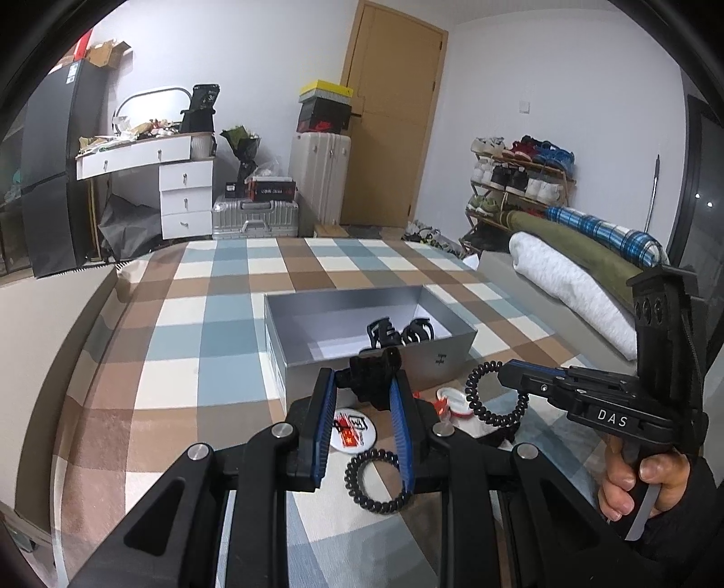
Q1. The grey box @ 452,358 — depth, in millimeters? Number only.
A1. 252

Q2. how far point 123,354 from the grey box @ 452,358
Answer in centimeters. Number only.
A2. 34.1

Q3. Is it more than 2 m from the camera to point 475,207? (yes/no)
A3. No

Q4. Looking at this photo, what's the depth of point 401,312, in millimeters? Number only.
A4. 325

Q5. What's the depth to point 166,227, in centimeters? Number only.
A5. 132.1

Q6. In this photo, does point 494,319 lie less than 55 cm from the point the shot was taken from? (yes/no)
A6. Yes

